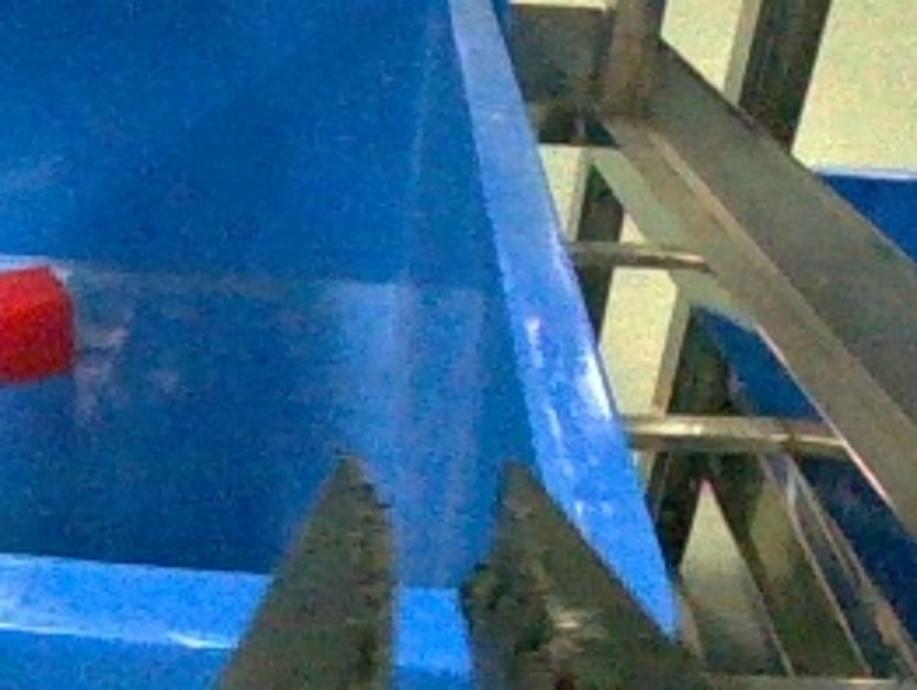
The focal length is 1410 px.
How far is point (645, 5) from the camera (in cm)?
106.0
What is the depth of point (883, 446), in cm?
62.3
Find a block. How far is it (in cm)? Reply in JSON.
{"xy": [22, 320], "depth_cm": 58.2}
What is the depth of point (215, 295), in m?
0.676
